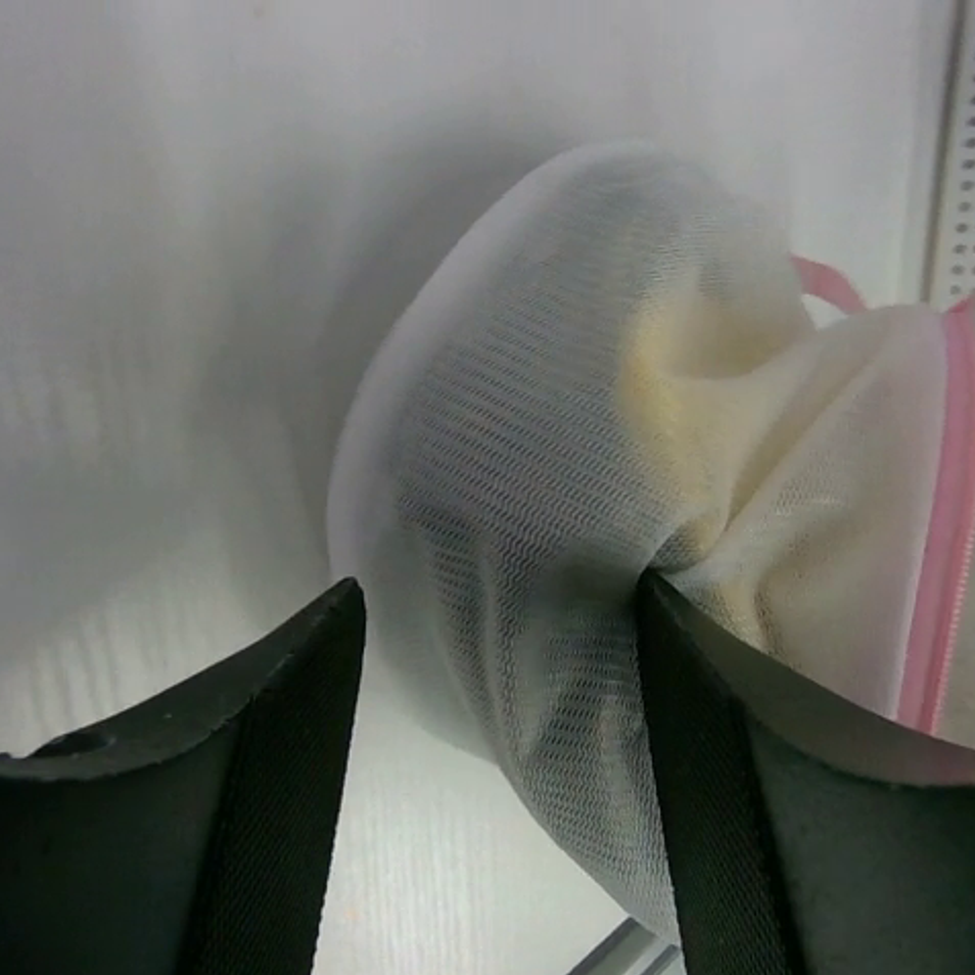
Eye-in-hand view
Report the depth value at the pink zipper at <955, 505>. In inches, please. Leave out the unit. 5.5
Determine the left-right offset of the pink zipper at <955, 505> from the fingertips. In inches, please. 3.2 right
